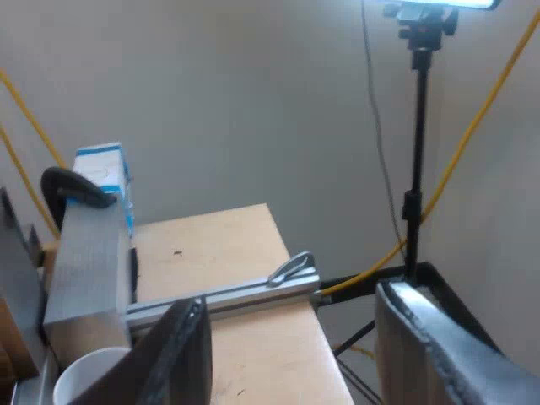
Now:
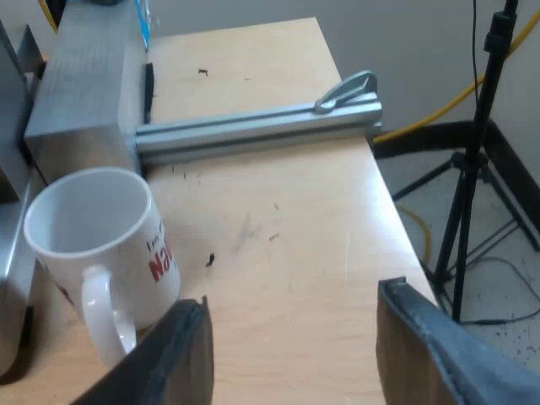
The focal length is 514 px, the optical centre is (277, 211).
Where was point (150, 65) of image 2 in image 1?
[134, 249]
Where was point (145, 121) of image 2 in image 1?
[133, 300]
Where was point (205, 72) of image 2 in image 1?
[180, 254]
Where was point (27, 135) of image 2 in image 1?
[46, 322]
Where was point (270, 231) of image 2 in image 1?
[237, 387]
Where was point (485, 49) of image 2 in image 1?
[403, 218]
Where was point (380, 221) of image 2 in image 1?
[323, 373]
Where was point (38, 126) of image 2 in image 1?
[54, 314]
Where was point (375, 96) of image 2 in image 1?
[313, 270]
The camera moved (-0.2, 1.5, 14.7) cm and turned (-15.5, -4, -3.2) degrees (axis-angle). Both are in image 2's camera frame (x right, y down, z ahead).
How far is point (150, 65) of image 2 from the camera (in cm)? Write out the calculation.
Same point in image 1: (134, 249)
Lens distortion: small
Without the rotation = (134, 249) rotated by (15.5, 4, 3.2) degrees = (172, 102)
Parallax in y = 102 − 65 = 37 px
Pixels from centre = 102 − 211 = -109 px
Depth = (focal length × move down − pixels from centre × move ahead) / parallax = (514 × 1.5 − (-109) × 14.7) / 37 = (771 − (-1602.3)) / 37 = 2373.3 / 37 = 64.1 cm
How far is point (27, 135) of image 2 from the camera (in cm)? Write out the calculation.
Same point in image 1: (46, 322)
Lens distortion: small
Without the rotation = (46, 322) rotated by (15.5, 4, 3.2) degrees = (90, 169)
Parallax in x = 90 − 27 = 63 px
Pixels from centre = 90 − 277 = -187 px
Depth = (focal length × move right − pixels from centre × move ahead) / parallax = (514 × (-0.2) − (-187) × 14.7) / 63 = (-102.8 − (-2748.9)) / 63 = 2646.1 / 63 = 42.0 cm
